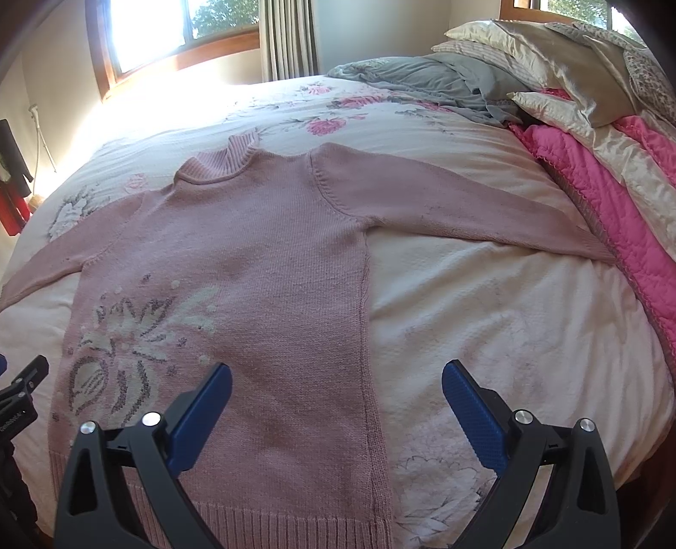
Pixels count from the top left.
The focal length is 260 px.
Tell me: the spot at (302,116) or the spot at (181,210), which is nearer the camera?

The spot at (181,210).

Depth reading at the spot at (356,312) in inches?

9.7 in.

The spot at (352,231) and the spot at (356,312): distance in inches?

4.0 in.

